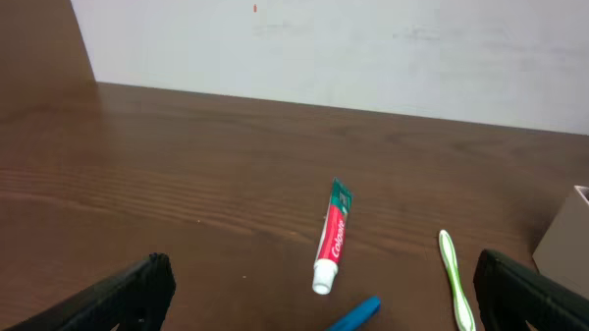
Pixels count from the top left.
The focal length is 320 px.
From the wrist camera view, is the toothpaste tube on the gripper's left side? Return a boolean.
false
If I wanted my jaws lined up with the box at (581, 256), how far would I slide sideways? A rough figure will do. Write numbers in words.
right: twenty-one centimetres
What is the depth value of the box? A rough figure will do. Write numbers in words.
twenty-five centimetres
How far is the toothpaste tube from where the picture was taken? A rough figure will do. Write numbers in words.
thirty-one centimetres
